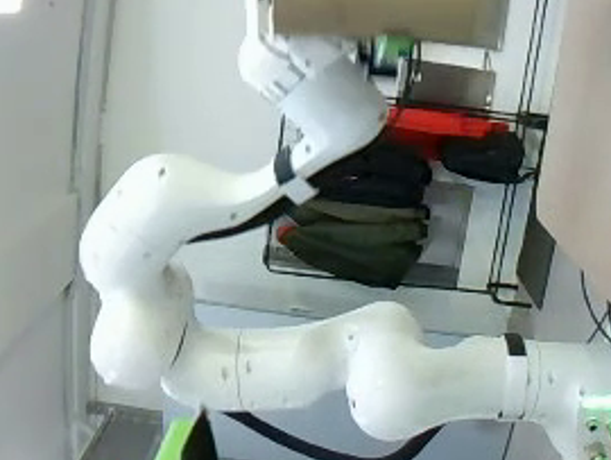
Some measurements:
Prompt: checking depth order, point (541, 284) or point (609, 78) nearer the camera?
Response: point (609, 78)

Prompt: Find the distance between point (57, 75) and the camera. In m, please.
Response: about 4.08 meters

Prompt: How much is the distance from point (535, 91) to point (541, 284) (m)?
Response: about 1.05 meters

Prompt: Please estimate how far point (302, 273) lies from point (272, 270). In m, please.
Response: about 0.16 meters

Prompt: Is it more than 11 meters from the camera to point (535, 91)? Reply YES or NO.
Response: NO

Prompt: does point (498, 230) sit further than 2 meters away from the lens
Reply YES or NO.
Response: YES

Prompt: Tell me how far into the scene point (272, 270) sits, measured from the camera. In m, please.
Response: about 4.42 meters

